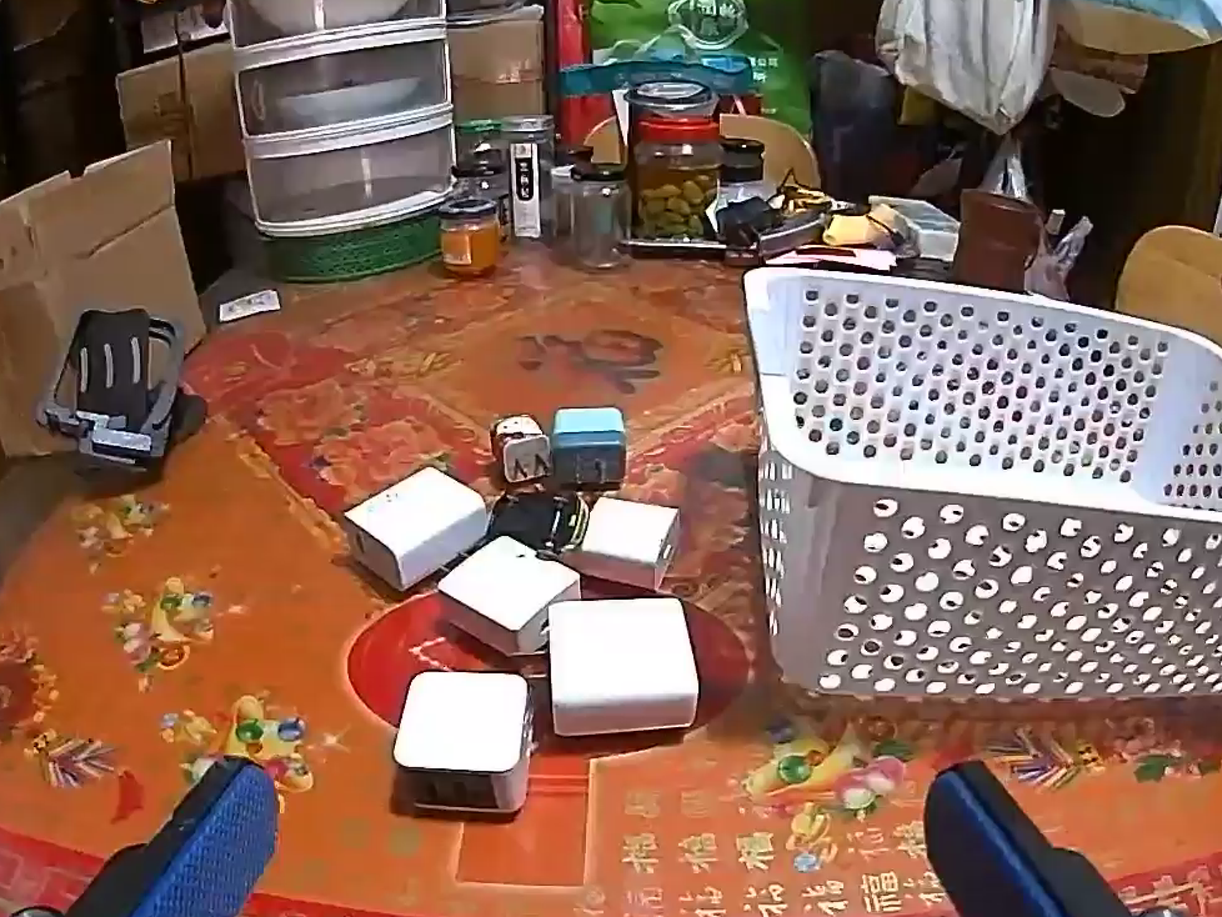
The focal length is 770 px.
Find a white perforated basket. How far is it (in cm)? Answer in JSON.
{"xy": [1015, 495], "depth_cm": 22.5}
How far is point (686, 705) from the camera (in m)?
0.296
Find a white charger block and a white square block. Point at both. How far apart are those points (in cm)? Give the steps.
White charger block: at (501, 591), depth ≈ 34.4 cm
White square block: at (620, 659), depth ≈ 30.2 cm
Gap in the image plane ≈ 5.8 cm
Depth gap = 34.4 - 30.2 = 4.2 cm
Total distance = √(gap in the image plane² + depth gap²) = √(5.8² + 4.2²) = 7.2 cm
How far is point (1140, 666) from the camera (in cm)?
27.7
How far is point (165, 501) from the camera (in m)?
0.453
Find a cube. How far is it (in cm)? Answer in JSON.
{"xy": [585, 432], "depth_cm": 44.6}
